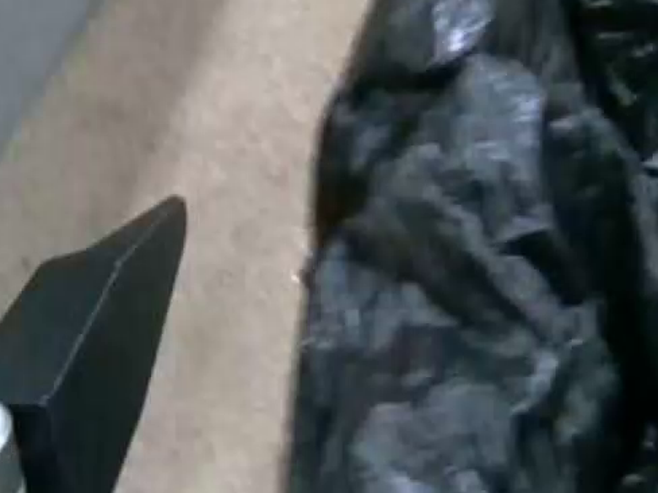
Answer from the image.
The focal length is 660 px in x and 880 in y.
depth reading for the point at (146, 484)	35.7 centimeters.
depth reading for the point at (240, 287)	39.3 centimeters.
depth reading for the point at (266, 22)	45.4 centimeters.
